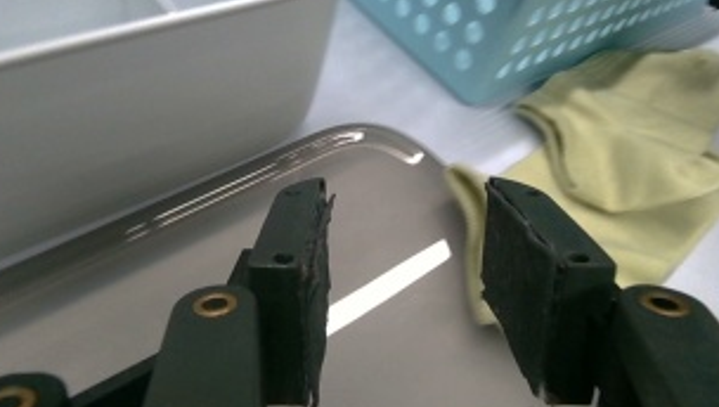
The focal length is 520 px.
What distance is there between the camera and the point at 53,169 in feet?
0.460

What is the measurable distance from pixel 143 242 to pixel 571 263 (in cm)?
14.4

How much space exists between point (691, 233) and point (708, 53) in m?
0.144

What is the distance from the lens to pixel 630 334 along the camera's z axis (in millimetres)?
66

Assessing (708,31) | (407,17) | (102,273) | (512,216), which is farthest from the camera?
(708,31)

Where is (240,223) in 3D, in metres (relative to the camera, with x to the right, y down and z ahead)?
(-0.043, 0.007, 0.186)

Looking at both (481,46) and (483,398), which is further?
(481,46)

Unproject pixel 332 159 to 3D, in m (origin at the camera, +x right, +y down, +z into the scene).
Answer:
(-0.011, -0.018, 0.214)

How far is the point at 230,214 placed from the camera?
0.616 ft

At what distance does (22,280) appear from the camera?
157mm

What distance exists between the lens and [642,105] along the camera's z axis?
277mm

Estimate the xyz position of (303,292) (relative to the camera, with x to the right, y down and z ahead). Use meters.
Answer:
(-0.008, 0.013, 0.075)

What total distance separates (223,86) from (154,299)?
0.071 meters

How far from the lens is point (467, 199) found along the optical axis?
8.14 inches

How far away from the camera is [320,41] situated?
177 millimetres

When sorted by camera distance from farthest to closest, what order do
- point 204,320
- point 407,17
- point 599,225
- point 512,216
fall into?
1. point 407,17
2. point 599,225
3. point 512,216
4. point 204,320

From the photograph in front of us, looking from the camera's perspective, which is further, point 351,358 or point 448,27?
point 448,27

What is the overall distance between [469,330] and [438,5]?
148mm

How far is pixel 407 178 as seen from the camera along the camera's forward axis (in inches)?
8.52

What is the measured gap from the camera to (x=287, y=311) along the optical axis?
74mm

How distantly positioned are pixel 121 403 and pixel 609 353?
66 millimetres

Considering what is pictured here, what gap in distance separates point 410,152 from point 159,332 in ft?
0.408

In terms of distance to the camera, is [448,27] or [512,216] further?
[448,27]
